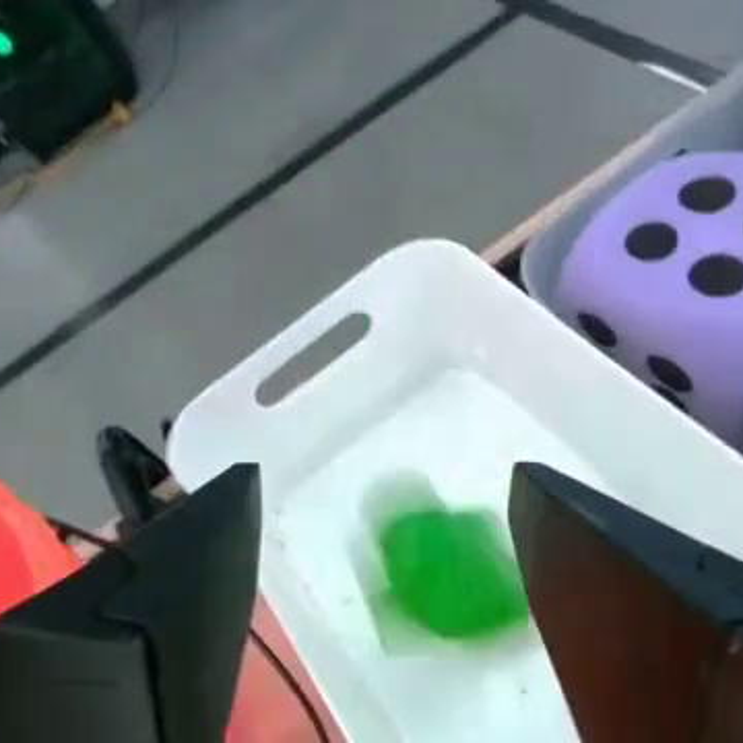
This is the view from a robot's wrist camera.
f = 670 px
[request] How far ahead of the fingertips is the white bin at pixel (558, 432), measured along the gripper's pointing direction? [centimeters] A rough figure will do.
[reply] Around 16cm
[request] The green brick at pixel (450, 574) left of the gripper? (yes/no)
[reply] No
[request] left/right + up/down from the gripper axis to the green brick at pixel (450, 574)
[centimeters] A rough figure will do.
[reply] 3cm right, 10cm down
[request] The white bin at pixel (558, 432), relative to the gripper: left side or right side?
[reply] Right
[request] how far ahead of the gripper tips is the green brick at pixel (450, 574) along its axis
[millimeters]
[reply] Around 109mm
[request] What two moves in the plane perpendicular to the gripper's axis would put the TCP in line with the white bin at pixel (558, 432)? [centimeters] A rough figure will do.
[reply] 8cm right, 6cm down
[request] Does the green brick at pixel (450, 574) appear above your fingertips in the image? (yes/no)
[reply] No
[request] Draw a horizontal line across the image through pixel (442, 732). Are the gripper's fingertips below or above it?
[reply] Above
